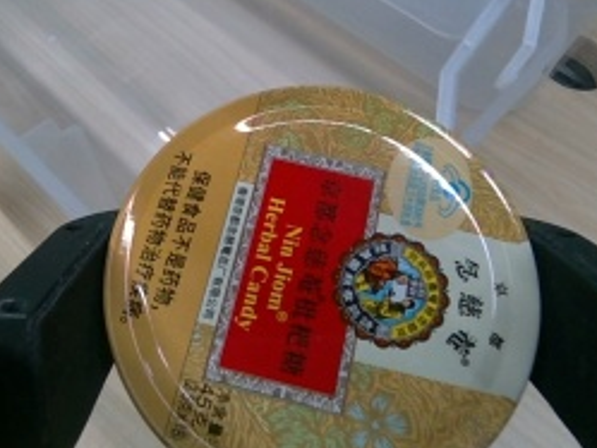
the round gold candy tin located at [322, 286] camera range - 7 cm
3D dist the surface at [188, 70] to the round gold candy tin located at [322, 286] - 26 cm
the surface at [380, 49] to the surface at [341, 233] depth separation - 25 cm
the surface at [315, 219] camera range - 7 cm
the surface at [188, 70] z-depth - 30 cm
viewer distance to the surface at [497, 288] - 7 cm
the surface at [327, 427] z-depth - 7 cm
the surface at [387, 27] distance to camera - 33 cm
